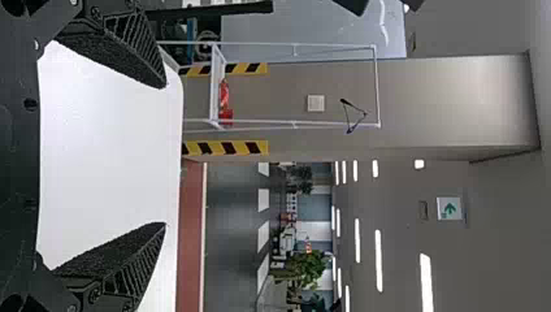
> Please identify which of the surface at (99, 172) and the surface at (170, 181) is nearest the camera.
The surface at (99, 172).
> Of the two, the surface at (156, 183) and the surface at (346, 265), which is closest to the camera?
The surface at (156, 183).
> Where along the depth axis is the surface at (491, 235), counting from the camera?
245 centimetres.
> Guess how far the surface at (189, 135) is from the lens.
218 centimetres.
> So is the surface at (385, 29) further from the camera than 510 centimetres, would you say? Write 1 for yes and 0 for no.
0
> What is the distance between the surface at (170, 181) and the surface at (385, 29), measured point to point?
227 centimetres.
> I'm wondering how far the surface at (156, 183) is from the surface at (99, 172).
14 centimetres.
